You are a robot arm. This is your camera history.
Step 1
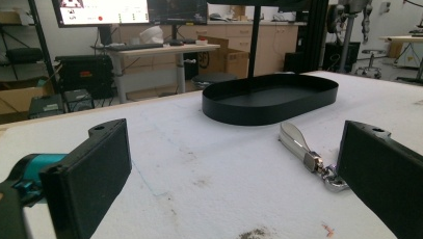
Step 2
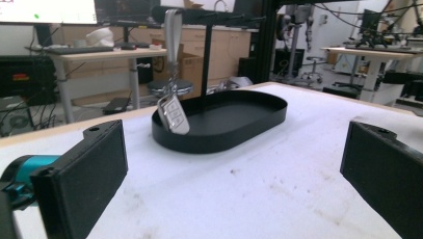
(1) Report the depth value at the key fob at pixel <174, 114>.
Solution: About 34.1 centimetres.
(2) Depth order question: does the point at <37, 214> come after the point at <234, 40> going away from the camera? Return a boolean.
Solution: False
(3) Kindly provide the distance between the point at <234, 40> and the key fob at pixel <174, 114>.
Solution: They're about 347.9 centimetres apart.
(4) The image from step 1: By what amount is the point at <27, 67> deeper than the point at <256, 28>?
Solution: That's about 196.1 centimetres.
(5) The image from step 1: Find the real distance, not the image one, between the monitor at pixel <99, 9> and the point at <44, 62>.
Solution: Looks like 144.5 centimetres.
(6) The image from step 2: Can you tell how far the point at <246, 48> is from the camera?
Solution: It's about 381.9 centimetres away.
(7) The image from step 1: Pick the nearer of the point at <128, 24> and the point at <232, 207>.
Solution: That would be the point at <232, 207>.
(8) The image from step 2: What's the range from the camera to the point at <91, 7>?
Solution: That's 151.1 centimetres.
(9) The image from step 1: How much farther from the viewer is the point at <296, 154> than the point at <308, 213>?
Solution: 7.6 centimetres farther.
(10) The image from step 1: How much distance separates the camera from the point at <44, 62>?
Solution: 241.2 centimetres from the camera.
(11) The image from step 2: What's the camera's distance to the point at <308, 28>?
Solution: The point at <308, 28> sits about 367.0 centimetres away.
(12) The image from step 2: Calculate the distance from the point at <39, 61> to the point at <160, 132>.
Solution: Somewhere around 258.3 centimetres.
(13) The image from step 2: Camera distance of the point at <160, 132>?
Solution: It's roughly 32.0 centimetres from the lens.
